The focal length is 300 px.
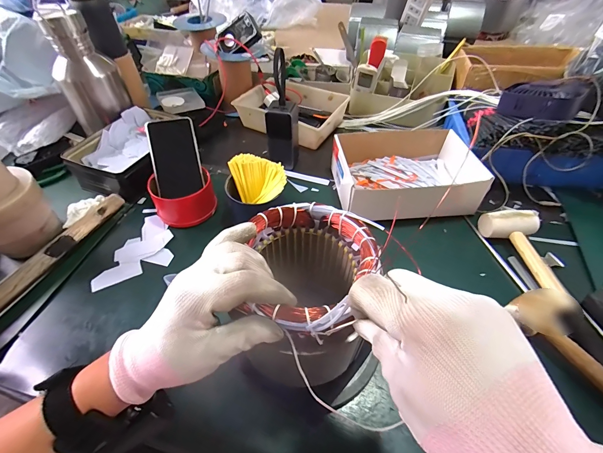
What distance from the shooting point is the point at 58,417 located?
8.64 inches

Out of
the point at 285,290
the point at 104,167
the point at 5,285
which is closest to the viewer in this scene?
the point at 285,290

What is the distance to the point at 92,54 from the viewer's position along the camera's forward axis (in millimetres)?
600

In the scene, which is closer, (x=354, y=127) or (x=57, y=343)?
(x=57, y=343)

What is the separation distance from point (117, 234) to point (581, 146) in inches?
30.78

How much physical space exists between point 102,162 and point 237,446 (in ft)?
1.782

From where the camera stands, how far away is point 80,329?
399 mm

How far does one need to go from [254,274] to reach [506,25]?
149.2 centimetres

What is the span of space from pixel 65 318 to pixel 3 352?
7.1cm

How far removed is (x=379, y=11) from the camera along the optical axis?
93.2 centimetres

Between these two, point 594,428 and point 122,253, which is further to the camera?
point 122,253

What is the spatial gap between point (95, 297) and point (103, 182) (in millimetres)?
255

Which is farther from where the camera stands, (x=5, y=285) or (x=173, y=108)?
(x=173, y=108)

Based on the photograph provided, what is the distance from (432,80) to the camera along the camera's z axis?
72.7 cm

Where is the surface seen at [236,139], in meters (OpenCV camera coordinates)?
(-0.158, -0.212, 0.723)

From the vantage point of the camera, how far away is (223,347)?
0.224m

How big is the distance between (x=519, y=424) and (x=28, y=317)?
54.5 cm

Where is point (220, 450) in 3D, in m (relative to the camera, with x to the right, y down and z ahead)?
(-0.089, 0.246, 0.326)

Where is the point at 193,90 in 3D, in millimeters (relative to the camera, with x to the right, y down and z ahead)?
(-284, -358, 781)

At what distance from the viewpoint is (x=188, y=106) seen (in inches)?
29.20

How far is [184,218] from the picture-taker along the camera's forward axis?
517 millimetres

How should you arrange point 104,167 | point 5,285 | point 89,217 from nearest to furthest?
point 5,285
point 89,217
point 104,167

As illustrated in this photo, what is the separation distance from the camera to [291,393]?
333 mm
